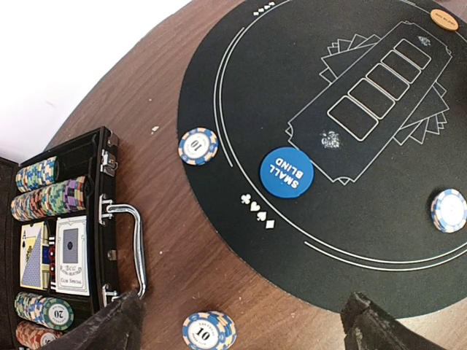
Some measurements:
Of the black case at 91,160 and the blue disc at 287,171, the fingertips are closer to the blue disc.
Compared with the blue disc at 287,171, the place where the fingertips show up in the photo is lower.
